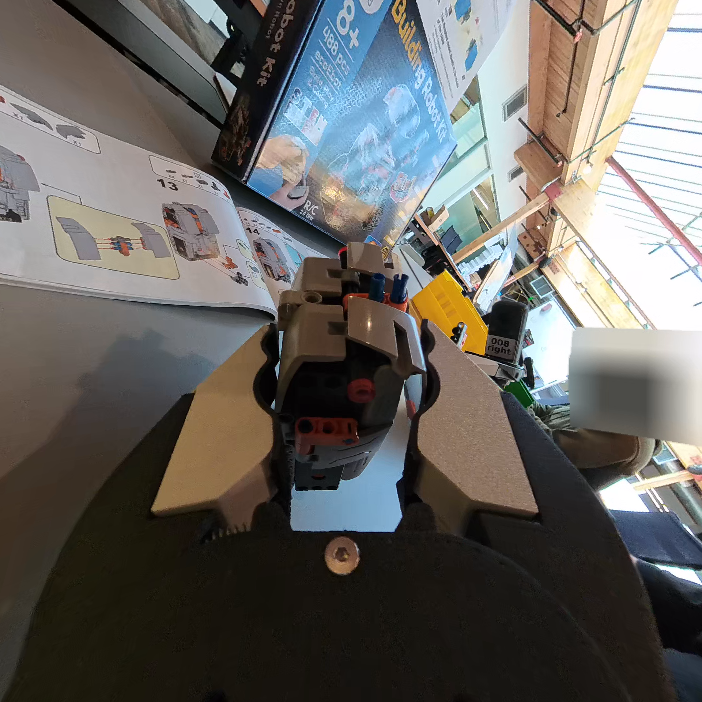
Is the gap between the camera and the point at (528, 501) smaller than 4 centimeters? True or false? False.
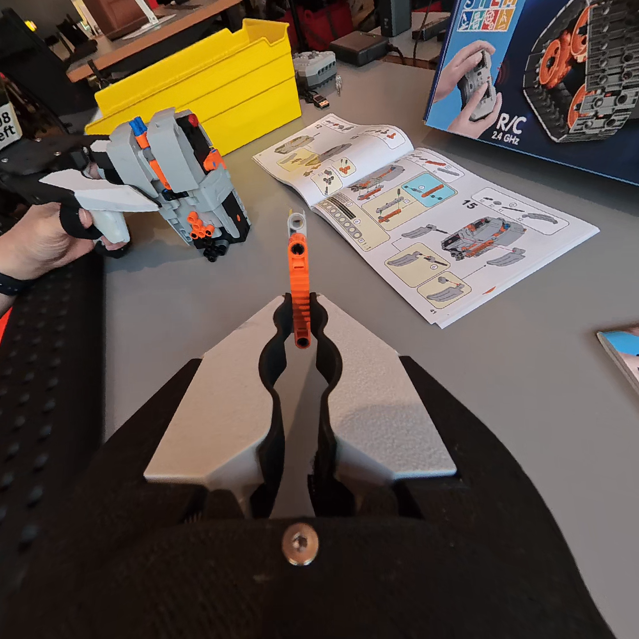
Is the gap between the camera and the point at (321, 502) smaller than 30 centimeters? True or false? True.
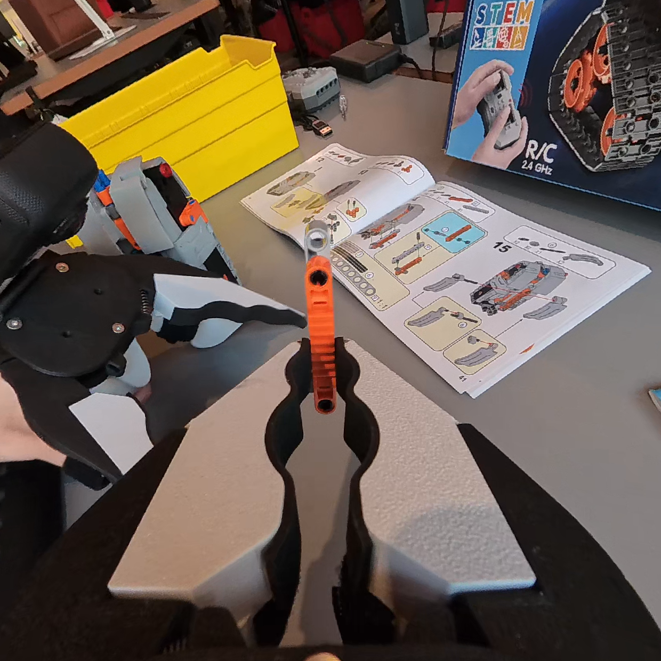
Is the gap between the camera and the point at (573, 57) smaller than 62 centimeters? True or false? True.
